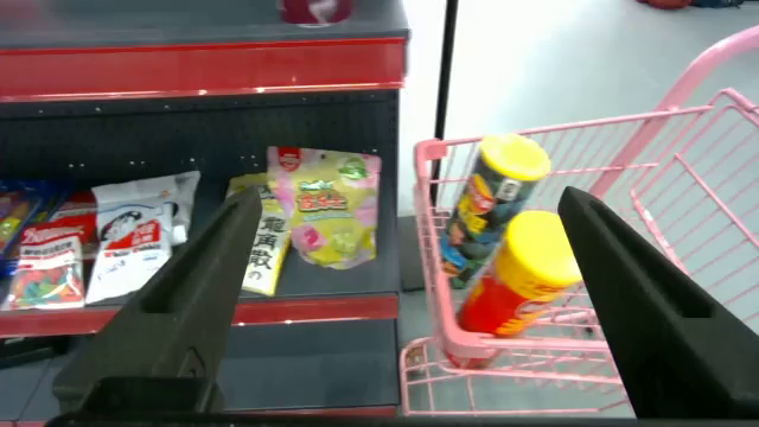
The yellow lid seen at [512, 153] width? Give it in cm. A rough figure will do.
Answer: 7 cm
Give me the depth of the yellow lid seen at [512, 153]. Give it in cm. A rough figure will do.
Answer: 39 cm
